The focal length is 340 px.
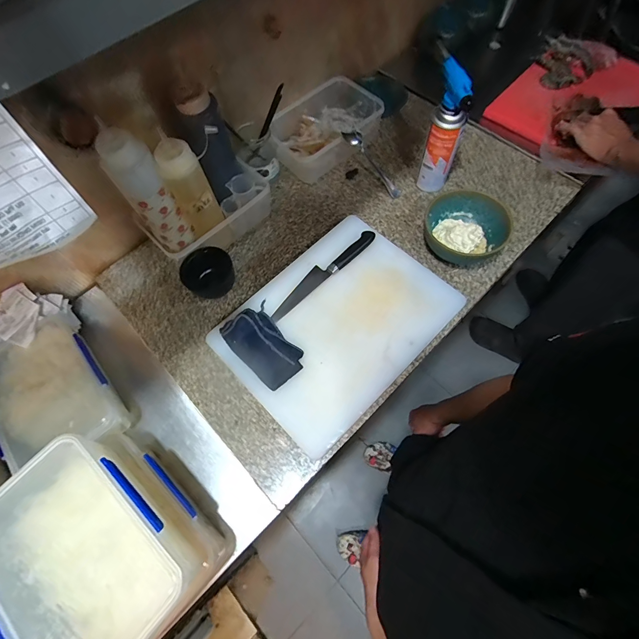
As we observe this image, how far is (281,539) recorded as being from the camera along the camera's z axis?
4.254 feet

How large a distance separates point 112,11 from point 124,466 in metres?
0.726

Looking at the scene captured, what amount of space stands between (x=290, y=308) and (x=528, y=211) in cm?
57.0

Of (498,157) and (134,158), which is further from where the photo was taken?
(498,157)

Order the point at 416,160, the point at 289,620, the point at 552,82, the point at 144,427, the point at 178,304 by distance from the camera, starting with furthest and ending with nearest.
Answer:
the point at 289,620, the point at 552,82, the point at 416,160, the point at 178,304, the point at 144,427

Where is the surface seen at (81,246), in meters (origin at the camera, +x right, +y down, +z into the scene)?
(-0.483, -0.149, 0.683)

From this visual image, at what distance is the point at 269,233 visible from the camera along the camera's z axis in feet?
2.438

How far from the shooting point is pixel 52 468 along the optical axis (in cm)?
42.5

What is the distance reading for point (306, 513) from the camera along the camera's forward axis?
133.1cm

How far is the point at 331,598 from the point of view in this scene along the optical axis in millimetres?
1235

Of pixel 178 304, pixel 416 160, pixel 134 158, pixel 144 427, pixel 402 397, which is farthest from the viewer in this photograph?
pixel 402 397

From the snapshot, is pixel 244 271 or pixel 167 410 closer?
pixel 167 410

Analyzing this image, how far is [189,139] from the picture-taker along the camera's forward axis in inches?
24.12

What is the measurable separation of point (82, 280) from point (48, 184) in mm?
567

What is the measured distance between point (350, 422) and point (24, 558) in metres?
0.441

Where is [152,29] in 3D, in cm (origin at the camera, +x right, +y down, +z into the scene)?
(-27.7, -48.2, 55.9)

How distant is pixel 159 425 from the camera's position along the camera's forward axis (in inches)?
24.05

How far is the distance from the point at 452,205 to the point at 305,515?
1.236m

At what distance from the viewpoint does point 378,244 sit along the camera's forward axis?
2.236 feet

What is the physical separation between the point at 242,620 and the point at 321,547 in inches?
14.08

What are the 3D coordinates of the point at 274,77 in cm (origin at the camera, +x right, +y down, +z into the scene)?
(-9.4, -50.3, 70.0)

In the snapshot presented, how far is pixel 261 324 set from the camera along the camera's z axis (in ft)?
1.997

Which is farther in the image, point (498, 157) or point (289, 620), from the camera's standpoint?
point (289, 620)
